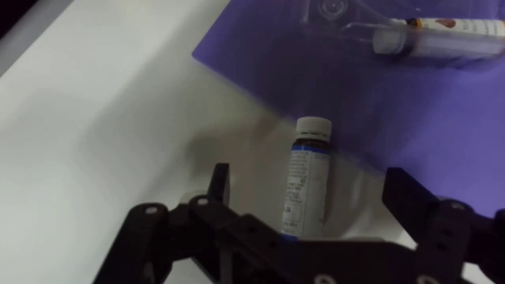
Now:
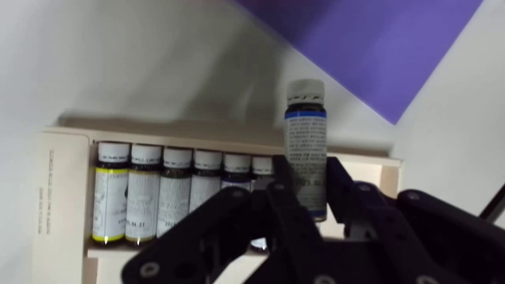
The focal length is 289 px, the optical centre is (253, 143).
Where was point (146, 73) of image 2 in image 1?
hidden
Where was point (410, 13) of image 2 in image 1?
out of view
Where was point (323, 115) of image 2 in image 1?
moved
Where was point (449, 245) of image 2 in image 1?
on the gripper
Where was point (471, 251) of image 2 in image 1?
on the gripper
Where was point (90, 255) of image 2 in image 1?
out of view
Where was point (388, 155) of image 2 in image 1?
out of view
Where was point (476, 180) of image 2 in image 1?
out of view
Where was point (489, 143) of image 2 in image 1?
out of view
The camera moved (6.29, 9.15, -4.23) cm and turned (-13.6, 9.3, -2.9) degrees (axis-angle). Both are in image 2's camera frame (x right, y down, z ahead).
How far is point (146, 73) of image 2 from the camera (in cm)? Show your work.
In image 1: hidden, so can't triangulate
Depth ≈ 23.4 cm
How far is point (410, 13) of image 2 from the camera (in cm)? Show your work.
In image 1: out of view, so can't triangulate
Depth ≈ 26.0 cm
